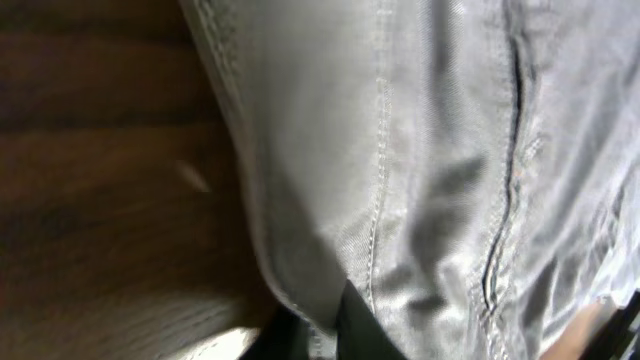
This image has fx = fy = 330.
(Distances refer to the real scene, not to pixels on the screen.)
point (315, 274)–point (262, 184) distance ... 3 cm.
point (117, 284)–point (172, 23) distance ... 5 cm.
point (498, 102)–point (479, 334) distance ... 14 cm.
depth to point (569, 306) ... 30 cm.
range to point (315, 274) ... 10 cm.
